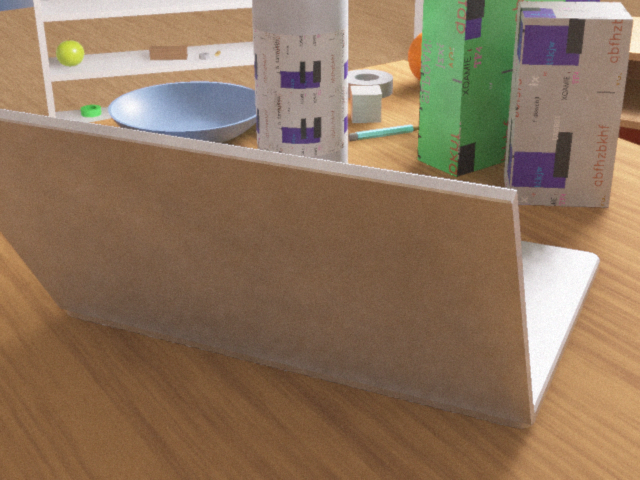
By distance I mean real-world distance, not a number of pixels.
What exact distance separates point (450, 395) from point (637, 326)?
0.189m

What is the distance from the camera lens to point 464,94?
0.934 metres

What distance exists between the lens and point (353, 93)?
43.62 inches

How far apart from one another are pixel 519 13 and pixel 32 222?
480mm

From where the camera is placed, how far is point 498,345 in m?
0.530

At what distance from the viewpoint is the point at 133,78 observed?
161.28 inches

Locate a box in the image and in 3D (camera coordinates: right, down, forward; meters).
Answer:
(566,101), at (0.217, -0.122, 0.860)

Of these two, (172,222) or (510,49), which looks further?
(510,49)

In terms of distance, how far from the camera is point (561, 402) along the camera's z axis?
62.7 cm

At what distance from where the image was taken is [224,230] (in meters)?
0.538

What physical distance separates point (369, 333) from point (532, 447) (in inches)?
4.77

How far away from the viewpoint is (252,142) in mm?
1064

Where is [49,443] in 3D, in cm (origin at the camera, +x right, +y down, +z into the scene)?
(-16.5, 12.4, 59.4)

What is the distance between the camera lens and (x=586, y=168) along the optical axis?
0.885m

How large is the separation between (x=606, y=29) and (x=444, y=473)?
444mm

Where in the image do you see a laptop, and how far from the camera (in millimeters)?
(295,262), 538 millimeters

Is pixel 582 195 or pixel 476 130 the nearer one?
pixel 582 195

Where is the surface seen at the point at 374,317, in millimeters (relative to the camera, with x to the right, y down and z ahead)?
(31, 44, 557)

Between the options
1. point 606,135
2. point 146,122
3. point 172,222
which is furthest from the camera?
point 146,122
